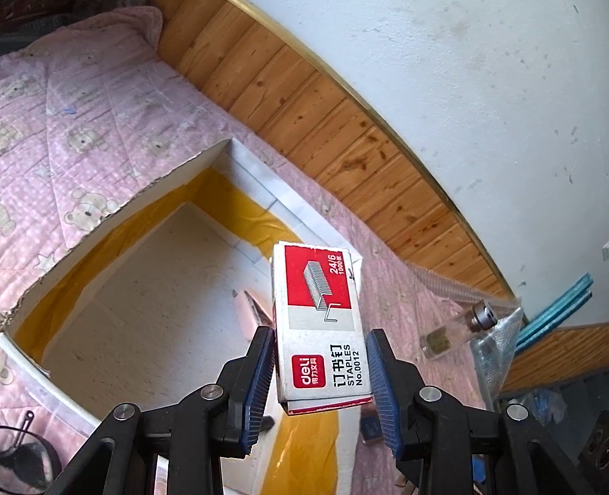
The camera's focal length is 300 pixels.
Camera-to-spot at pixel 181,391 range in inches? Approximately 9.2 inches.
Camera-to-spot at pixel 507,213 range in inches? Approximately 28.7 inches.
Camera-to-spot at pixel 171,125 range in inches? Approximately 17.9 inches.
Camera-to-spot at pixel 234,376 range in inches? Approximately 3.4 inches.
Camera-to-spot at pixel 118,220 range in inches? Approximately 6.9 inches.
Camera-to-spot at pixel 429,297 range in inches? Approximately 33.6 inches.
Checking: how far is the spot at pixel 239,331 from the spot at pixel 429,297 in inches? Just about 27.6 inches.
